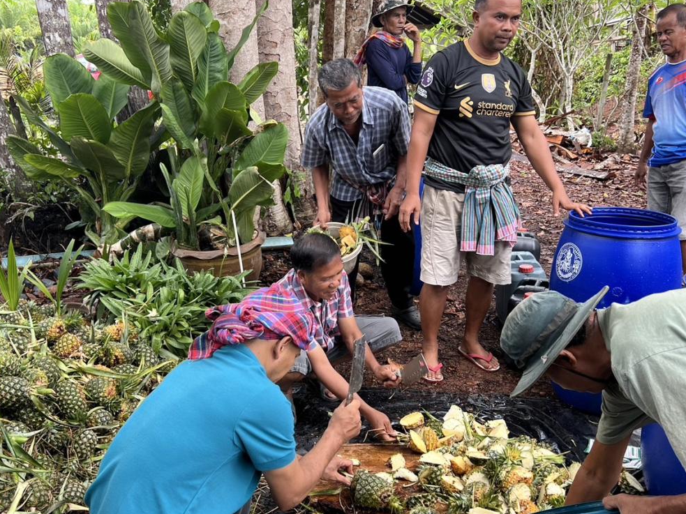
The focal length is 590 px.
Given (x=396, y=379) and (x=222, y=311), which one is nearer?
(x=222, y=311)

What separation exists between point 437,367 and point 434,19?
381 centimetres

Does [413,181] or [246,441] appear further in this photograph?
[413,181]

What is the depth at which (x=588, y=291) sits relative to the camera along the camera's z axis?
10.7 ft

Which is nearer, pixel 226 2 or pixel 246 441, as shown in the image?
pixel 246 441

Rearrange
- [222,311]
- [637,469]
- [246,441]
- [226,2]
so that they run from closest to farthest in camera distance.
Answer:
1. [246,441]
2. [222,311]
3. [637,469]
4. [226,2]

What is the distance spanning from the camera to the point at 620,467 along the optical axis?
2108 mm

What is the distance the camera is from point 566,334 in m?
1.75

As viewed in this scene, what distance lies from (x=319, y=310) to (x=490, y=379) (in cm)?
137

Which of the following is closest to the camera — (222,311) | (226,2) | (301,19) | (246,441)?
(246,441)

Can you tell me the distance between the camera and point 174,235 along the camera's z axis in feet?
15.3

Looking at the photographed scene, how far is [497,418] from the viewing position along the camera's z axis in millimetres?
3262

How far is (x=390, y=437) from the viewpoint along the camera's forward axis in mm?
2945

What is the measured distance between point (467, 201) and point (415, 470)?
5.35 feet

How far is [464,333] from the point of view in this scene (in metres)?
4.23

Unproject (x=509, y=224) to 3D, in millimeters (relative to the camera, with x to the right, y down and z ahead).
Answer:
(1000, -195, 3545)

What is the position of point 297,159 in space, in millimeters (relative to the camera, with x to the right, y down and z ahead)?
(-465, -996, 6063)

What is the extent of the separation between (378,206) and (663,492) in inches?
106

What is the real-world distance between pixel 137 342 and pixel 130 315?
22 cm

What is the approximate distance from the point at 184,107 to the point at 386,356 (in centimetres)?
243

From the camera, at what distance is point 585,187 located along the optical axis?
8.07 meters

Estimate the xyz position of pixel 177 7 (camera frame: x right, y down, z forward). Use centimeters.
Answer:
(-153, -231, 553)

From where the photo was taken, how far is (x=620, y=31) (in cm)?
1249
